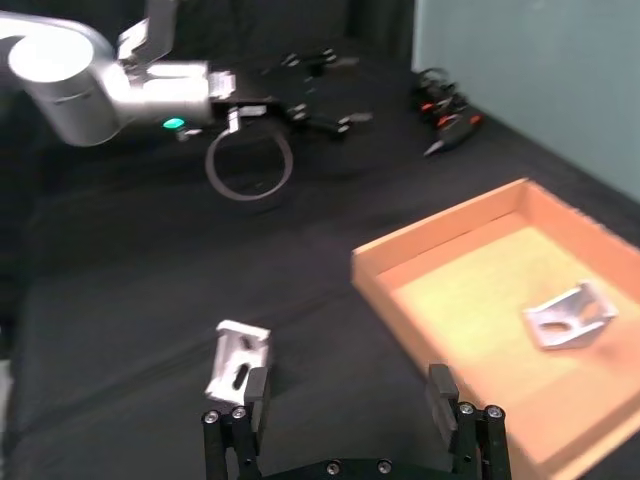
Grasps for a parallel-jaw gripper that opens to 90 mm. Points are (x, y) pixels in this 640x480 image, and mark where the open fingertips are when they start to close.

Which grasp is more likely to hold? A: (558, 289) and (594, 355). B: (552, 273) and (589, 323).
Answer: A

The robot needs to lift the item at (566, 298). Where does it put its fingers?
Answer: [[542, 283], [603, 366]]

